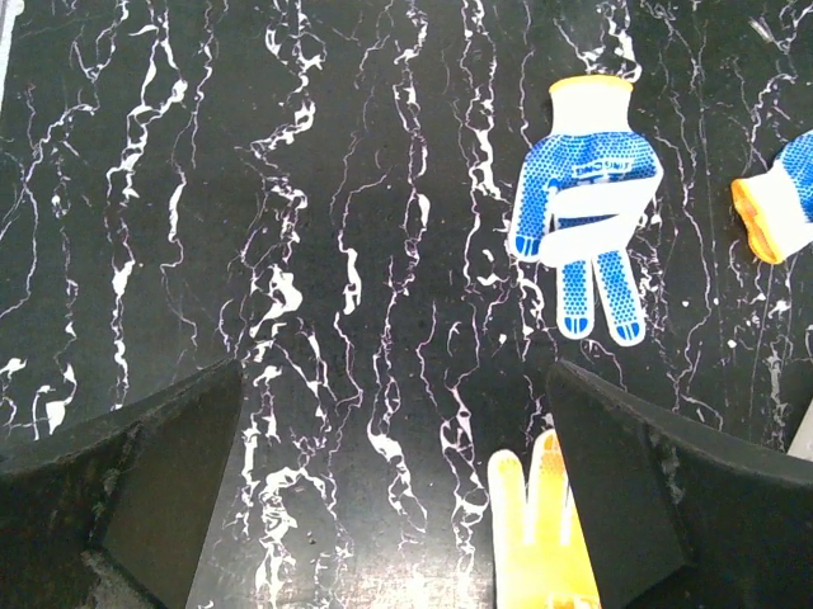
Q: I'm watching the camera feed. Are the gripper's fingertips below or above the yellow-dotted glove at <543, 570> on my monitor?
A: above
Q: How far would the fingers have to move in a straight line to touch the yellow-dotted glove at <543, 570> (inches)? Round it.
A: 12
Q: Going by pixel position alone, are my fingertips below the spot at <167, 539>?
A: no
